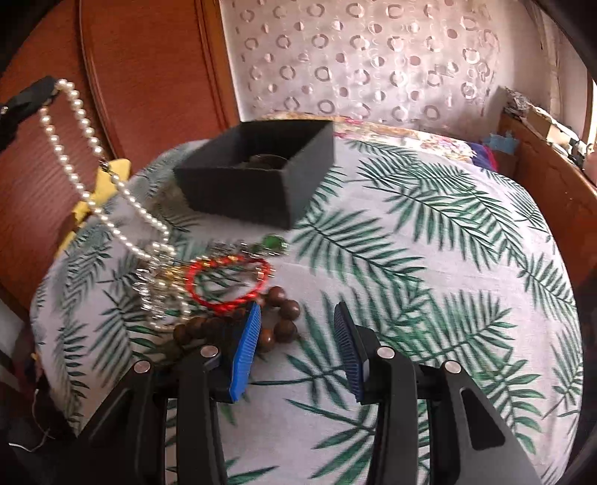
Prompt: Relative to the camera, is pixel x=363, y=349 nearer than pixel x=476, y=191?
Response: yep

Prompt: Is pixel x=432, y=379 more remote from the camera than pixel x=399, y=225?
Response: nope

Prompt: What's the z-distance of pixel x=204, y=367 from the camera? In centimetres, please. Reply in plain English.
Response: Roughly 6.5 centimetres.

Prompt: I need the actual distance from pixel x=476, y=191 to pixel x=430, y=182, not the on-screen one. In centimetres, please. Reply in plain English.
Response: Roughly 6.4 centimetres in a straight line.

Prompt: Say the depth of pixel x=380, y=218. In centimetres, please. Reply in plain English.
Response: I'd say 19.1 centimetres.

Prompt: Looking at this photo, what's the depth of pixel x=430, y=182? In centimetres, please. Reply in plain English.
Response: Somewhere near 22.3 centimetres.

